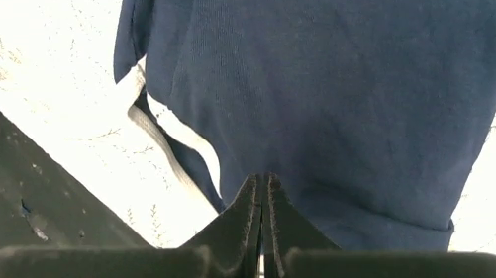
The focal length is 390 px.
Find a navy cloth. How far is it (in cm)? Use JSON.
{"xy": [340, 60], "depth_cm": 15.4}
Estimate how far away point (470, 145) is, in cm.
15.2
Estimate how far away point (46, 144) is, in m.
0.257
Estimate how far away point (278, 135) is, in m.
0.169
